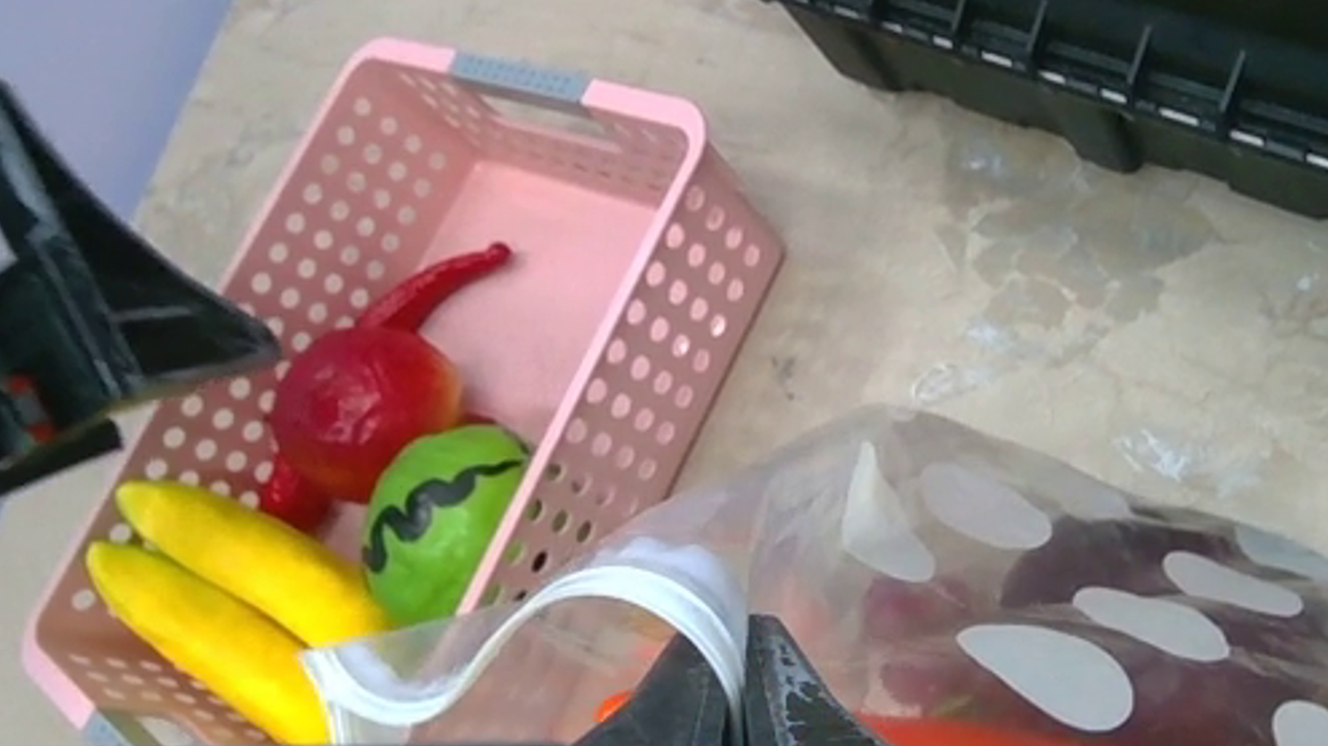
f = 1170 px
- How far is the green fruit at x=452, y=476 from where the picture was taken? [centimetres] No need to be exact. Number only.
= 40
- How far is the pink basket at x=468, y=148 from where the picture was taken? [centimetres] No need to be exact. Number only.
= 56
- How far is the red chili at x=403, y=307 from where the picture was taken? [centimetres] No need to be exact. Number only.
= 53
- What's the biggest dimension of the green fruit at x=452, y=476? [centimetres] No need to be exact. Number only.
= 7
